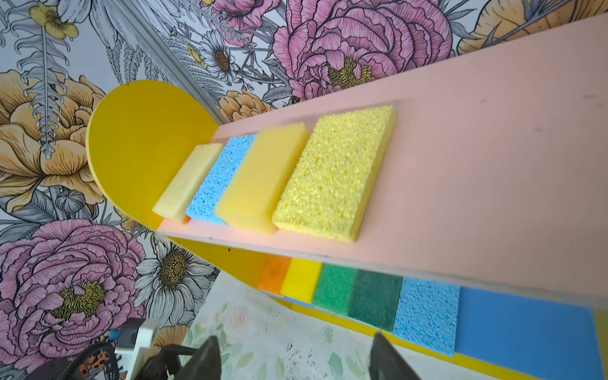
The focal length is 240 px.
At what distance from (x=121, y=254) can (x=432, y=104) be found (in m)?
0.762

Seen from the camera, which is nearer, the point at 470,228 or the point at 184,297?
the point at 470,228

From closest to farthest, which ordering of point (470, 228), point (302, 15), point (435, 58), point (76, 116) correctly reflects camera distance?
point (470, 228)
point (435, 58)
point (302, 15)
point (76, 116)

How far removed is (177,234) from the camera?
0.306 m

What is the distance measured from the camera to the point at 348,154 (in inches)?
8.28

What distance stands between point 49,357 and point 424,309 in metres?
0.816

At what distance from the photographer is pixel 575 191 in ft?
0.439

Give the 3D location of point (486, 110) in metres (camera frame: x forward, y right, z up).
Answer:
(0.189, 0.136, 0.054)

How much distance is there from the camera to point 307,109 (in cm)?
31.5

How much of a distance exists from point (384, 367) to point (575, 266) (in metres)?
0.114

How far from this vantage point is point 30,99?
1.586ft

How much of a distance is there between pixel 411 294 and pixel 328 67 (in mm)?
432

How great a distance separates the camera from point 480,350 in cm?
29.7

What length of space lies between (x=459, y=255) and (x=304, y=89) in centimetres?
52.6

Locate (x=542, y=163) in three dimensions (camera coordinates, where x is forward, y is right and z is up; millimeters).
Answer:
(149, 142, 14)

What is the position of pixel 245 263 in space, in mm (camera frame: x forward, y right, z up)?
(471, -119, -142)

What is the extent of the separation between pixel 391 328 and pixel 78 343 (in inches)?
29.28

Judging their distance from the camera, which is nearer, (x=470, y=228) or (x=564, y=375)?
(x=470, y=228)

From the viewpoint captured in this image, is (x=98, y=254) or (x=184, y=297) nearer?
(x=98, y=254)

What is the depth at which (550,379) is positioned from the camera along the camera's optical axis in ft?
0.863

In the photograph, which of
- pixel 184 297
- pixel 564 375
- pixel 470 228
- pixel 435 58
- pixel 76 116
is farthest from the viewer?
pixel 184 297

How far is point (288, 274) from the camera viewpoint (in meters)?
0.467

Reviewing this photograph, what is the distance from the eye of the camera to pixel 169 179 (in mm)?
349
